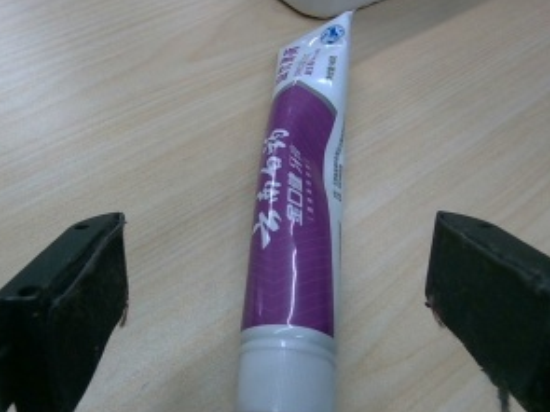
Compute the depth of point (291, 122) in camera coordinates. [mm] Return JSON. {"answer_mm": 165}
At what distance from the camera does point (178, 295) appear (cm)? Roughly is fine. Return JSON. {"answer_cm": 14}
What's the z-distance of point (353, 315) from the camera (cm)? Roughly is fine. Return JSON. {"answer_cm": 15}
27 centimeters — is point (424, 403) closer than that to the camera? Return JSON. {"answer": true}
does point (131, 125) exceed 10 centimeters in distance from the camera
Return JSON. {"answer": true}
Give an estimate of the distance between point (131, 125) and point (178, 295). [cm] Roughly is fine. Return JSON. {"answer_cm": 9}
